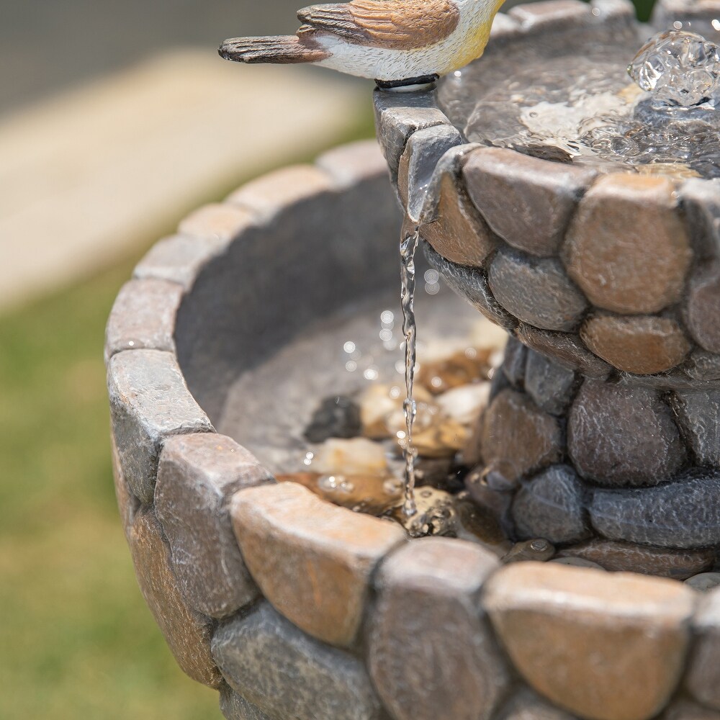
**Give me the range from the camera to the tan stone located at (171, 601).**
around 24.8 inches

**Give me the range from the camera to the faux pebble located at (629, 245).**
around 21.7 inches

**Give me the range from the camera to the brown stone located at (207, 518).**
around 23.0 inches

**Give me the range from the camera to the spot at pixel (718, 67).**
around 26.3 inches

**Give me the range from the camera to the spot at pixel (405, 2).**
around 24.6 inches

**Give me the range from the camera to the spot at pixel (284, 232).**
around 33.1 inches

